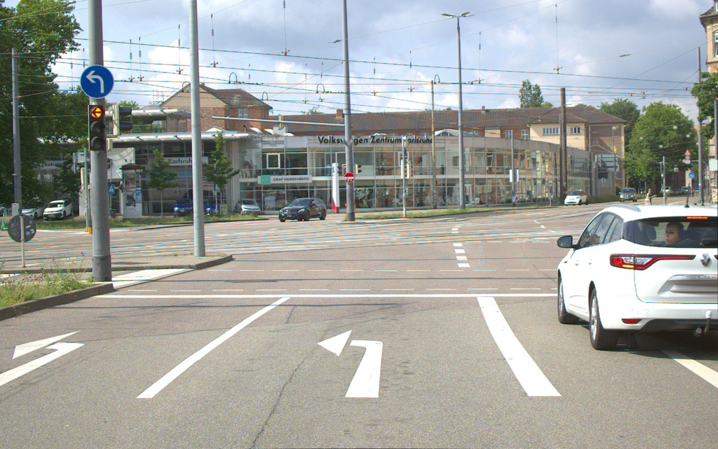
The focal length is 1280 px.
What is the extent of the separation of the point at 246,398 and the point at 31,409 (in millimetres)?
1612

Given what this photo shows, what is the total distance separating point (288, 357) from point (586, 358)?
9.26 feet

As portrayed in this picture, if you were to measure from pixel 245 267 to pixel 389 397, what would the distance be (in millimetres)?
17931

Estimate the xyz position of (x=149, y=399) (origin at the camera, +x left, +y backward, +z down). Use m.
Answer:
(1.54, -9.53, 1.32)

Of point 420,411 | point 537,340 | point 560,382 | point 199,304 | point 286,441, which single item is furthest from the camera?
point 199,304

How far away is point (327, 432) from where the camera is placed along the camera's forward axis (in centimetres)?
828

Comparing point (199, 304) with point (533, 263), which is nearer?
point (199, 304)

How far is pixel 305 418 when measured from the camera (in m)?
8.82

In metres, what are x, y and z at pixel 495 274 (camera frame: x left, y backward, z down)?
(-2.73, -25.14, 1.07)

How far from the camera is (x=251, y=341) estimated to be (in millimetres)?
13391

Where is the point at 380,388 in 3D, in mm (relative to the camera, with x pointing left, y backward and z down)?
(-190, -10152, 1323)

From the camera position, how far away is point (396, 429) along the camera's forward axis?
8.35 meters

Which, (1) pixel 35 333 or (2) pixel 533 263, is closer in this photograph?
(1) pixel 35 333

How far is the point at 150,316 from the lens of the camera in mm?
16066

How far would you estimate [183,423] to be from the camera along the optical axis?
28.0ft

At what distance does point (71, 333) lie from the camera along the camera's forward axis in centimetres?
1406

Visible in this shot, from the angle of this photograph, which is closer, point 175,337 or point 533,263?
point 175,337

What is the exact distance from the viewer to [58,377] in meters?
10.7

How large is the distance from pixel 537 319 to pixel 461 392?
6.17 m

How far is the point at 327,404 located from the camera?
944cm

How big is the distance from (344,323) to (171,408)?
635cm

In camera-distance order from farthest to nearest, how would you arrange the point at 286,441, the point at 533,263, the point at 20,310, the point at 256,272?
the point at 533,263, the point at 256,272, the point at 20,310, the point at 286,441

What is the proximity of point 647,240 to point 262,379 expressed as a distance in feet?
12.5
